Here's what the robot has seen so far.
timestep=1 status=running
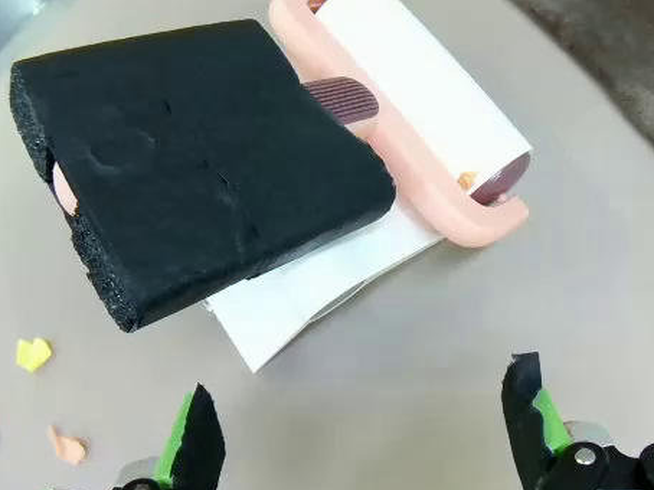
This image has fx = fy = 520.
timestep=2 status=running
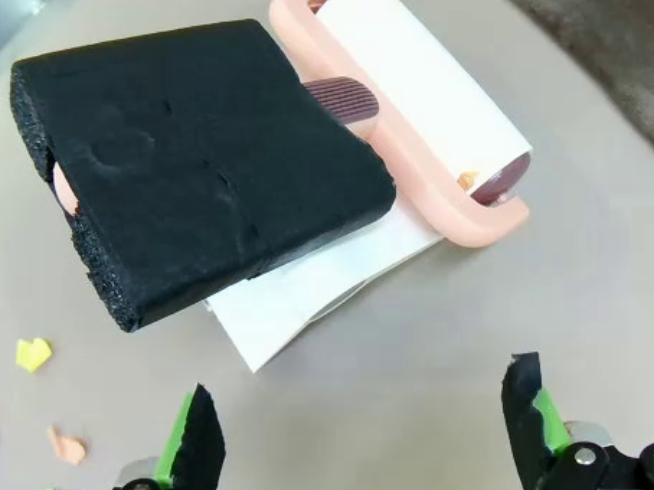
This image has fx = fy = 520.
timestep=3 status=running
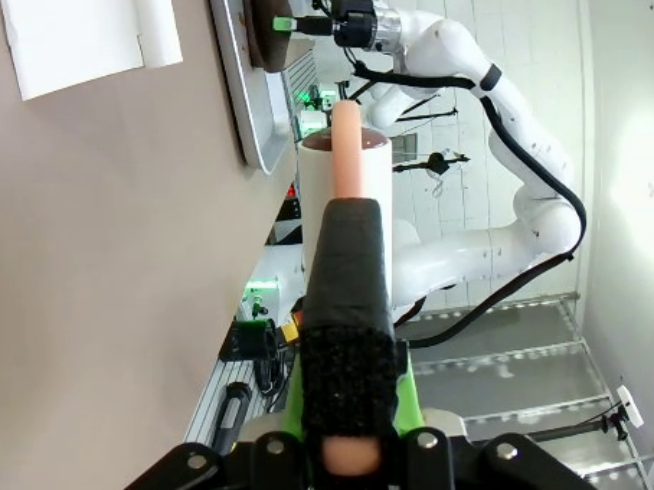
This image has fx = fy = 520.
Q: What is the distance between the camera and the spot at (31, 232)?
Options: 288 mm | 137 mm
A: 288 mm
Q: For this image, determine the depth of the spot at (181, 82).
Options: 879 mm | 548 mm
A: 548 mm
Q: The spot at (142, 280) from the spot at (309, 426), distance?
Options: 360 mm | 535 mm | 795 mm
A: 360 mm
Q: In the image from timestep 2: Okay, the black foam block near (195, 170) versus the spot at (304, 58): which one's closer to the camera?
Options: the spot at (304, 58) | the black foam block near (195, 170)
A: the black foam block near (195, 170)
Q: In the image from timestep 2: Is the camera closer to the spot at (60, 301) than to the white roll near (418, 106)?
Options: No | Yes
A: No
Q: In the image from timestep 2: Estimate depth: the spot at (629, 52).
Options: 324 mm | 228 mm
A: 228 mm
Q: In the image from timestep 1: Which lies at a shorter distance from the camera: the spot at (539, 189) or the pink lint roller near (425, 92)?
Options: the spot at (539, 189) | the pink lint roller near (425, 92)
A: the pink lint roller near (425, 92)
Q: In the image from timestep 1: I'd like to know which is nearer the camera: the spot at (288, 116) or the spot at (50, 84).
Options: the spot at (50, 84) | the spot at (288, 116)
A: the spot at (50, 84)
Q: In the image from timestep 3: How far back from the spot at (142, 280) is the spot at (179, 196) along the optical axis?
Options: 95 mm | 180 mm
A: 95 mm
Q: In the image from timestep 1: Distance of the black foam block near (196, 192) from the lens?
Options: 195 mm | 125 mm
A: 125 mm
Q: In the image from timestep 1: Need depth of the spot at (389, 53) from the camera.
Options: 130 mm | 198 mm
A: 198 mm
